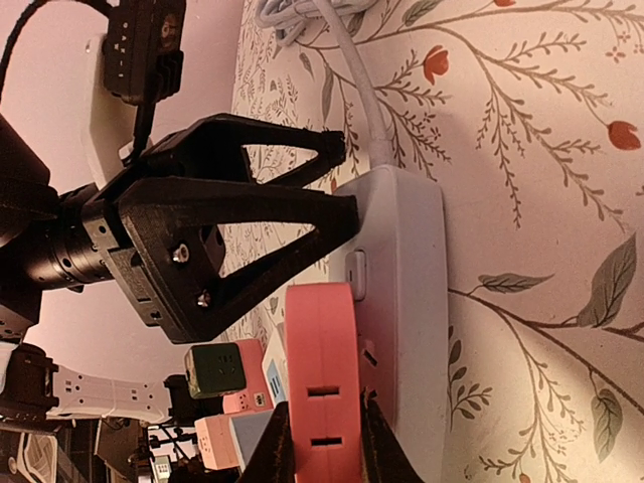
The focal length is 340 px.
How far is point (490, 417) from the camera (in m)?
0.10
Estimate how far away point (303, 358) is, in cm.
7.6
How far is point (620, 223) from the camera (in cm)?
6.5
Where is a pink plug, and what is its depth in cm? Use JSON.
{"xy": [322, 373], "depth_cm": 7.5}
